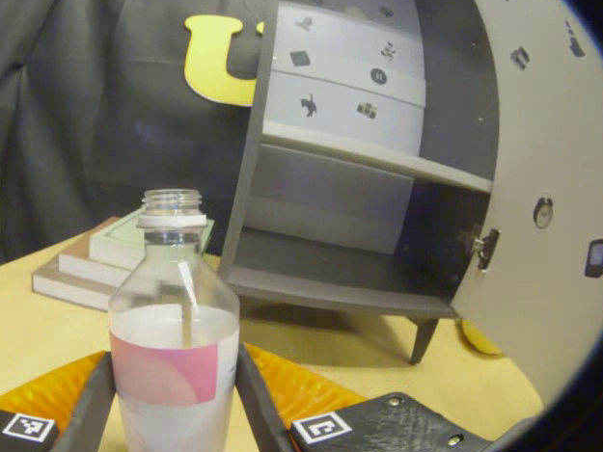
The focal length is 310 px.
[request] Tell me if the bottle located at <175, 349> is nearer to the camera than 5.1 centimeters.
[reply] no
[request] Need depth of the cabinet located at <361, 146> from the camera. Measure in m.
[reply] 0.365
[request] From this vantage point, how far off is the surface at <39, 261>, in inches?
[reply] 18.3
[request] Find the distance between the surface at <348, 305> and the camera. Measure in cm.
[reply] 39.9
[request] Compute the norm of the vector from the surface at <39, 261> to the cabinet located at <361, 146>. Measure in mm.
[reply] 649
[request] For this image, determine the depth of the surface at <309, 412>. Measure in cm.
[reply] 8.9
